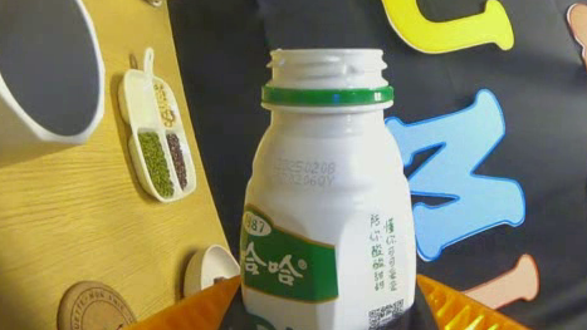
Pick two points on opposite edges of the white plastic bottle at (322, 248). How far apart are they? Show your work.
Actual size: about 5.0 cm
Edges: (240, 248), (414, 248)
Apparent size = 414 - 240 = 174 px
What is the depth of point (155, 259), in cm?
36.7
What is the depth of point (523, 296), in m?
0.879
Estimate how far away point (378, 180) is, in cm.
10.7
